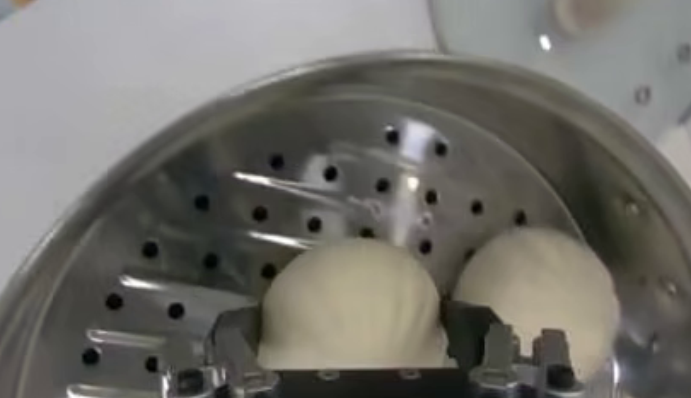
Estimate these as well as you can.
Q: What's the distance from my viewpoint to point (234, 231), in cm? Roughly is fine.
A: 24 cm
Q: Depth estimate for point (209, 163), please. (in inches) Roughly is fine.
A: 9 in
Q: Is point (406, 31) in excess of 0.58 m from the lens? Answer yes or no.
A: No
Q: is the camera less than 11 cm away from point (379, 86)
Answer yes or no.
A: No
